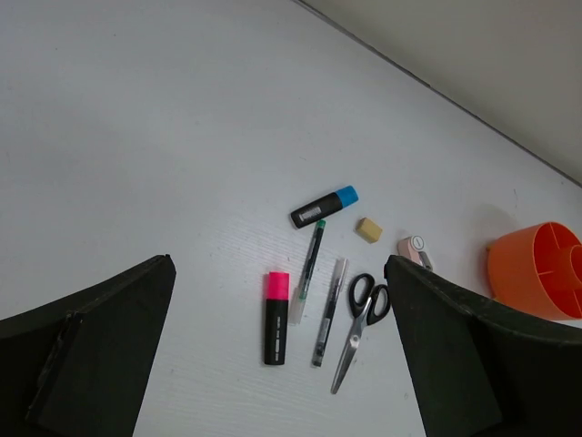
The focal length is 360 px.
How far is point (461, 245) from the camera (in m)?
0.59
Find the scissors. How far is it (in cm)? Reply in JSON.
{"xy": [362, 309], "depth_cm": 46.8}
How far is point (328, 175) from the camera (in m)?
0.51
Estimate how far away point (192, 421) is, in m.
0.36
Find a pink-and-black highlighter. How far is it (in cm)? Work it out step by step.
Position in the image: (277, 286)
Edge pixels: (274, 364), (277, 272)
Size in the image = sqrt((277 - 274)^2 + (364 - 272)^2) = 92 px
Real size ≈ 10.2 cm
Depth = focal length * real size / size in the image = 360 * 10.2 / 92 = 39.9 cm
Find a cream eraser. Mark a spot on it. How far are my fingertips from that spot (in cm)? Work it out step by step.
Where the fingertips would meet: at (279, 262), depth ≈ 14.9 cm
Cream eraser: at (366, 228), depth ≈ 50.1 cm
Ahead = object depth - fingertip depth = 50.1 - 14.9 = 35.2 cm
Right of the fingertips ≈ 10.9 cm
Down from the fingertips ≈ -1.0 cm
Total distance = sqrt(ahead^2 + right^2 + down^2) = sqrt(35.2^2 + 10.9^2 + (-1.0)^2) = 36.9 cm
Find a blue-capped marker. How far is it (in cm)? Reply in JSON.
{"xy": [334, 202], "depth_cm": 48.4}
